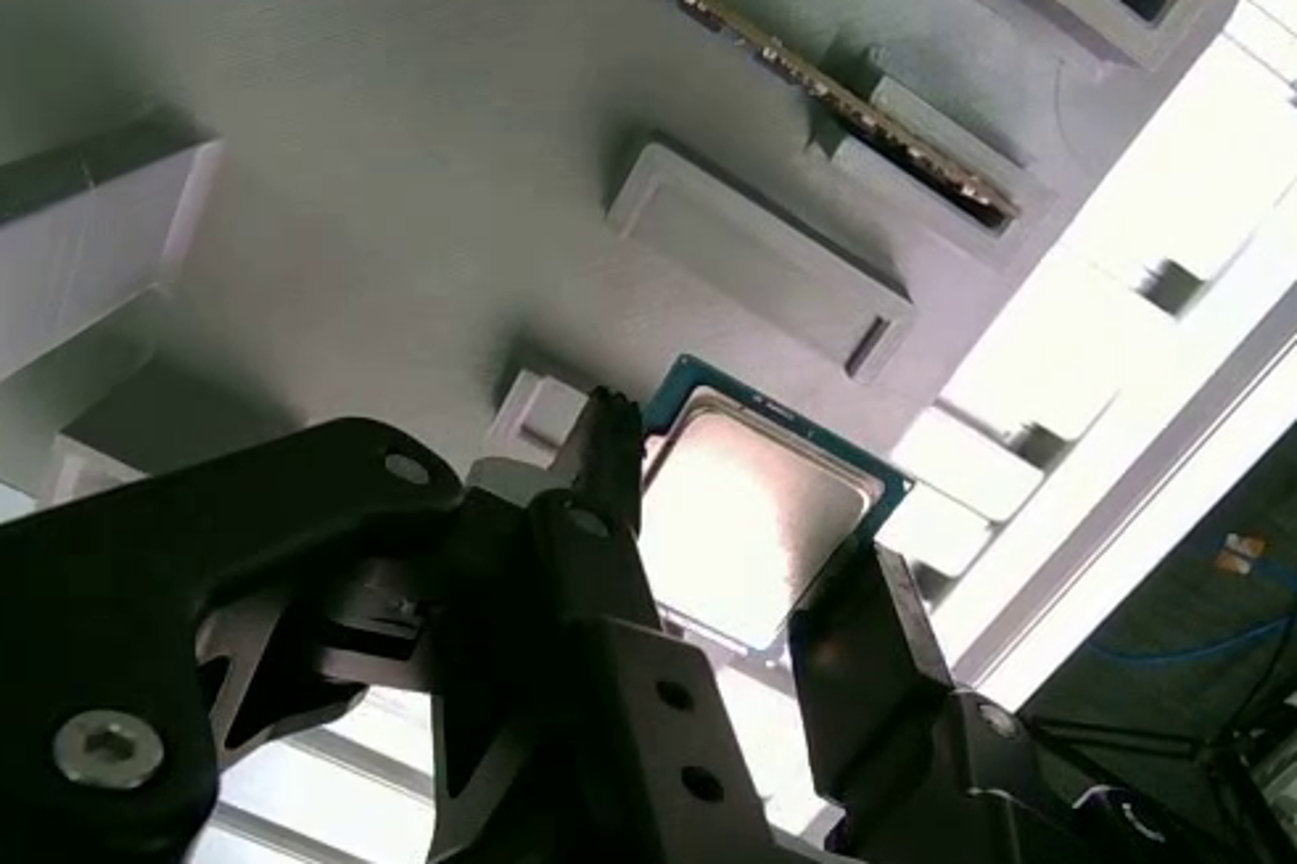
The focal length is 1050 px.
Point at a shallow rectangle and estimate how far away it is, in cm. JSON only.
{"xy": [785, 278], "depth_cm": 19.3}
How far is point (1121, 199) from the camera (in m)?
0.20
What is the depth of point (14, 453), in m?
0.23
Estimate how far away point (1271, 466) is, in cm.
113.5
